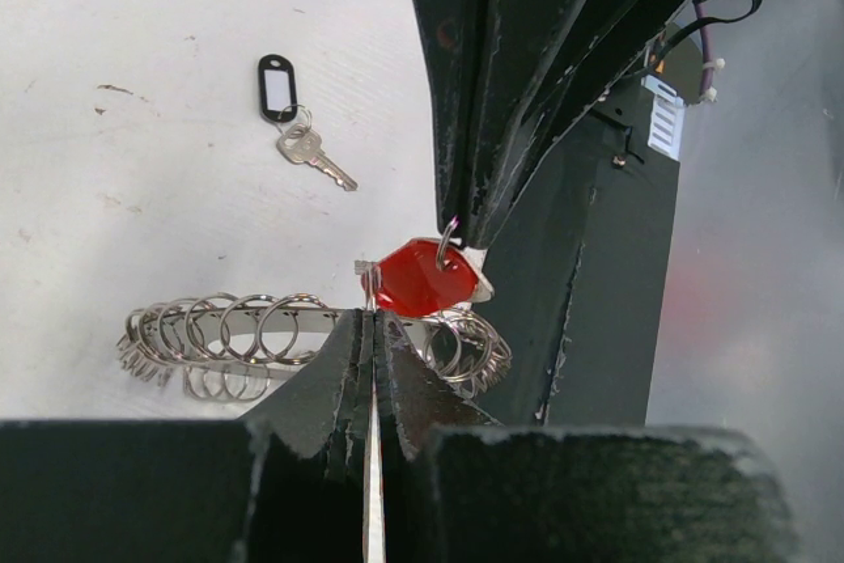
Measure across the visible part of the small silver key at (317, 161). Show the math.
Physical size ≈ 4.8 cm
Endpoints: (287, 131), (346, 190)
Size in pixels = √((346 - 287)² + (190 - 131)²) = 83 px
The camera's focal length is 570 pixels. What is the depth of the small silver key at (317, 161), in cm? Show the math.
Depth = focal length · physical size / size in pixels = 570 · 4.8 / 83 = 33.0 cm
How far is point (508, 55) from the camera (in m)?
0.099
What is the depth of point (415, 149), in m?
0.353
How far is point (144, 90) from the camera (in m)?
0.309
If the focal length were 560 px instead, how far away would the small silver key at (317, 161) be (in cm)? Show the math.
Depth = focal length · physical size / size in pixels = 560 · 4.8 / 83 = 32.4 cm
